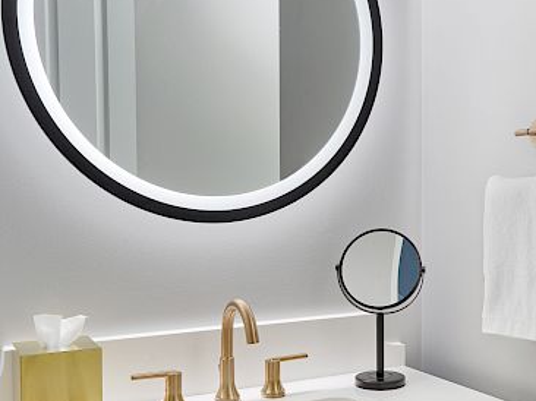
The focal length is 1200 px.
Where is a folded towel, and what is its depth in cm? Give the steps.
Pixel: (527, 259)
Edges: (525, 177), (532, 340)
Size in the image = sqrt((532 - 525)^2 + (340 - 177)^2) = 163 px
True size ≈ 28.2 cm
Depth = focal length * true size / size in the image = 1200 * 28.2 / 163 = 207.6 cm
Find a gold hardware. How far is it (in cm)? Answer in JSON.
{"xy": [229, 349], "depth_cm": 214.1}
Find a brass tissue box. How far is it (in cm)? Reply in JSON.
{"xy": [57, 387], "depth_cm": 194.8}
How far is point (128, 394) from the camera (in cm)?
214.3
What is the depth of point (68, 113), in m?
2.054
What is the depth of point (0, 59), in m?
1.996
